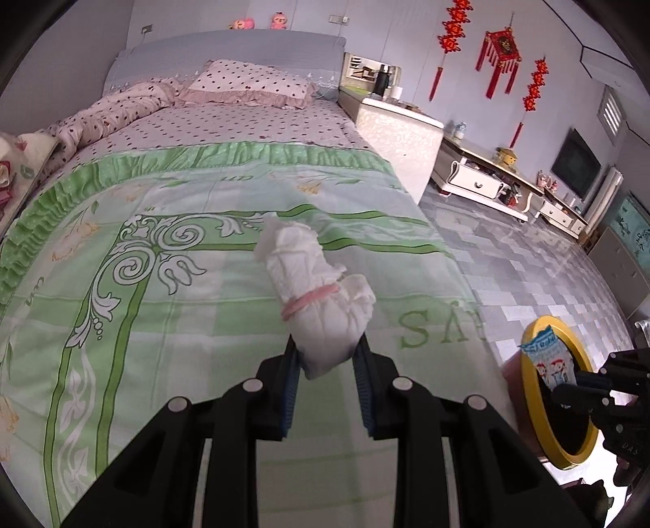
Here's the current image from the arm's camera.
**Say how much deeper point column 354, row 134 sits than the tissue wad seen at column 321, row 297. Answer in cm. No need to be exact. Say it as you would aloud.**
Seventy-one centimetres.

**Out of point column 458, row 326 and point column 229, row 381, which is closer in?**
Point column 229, row 381.

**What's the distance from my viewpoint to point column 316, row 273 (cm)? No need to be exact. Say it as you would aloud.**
Eleven centimetres.

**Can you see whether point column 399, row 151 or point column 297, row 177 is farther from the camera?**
Point column 399, row 151.

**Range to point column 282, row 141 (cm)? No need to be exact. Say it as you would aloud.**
Sixty-five centimetres.

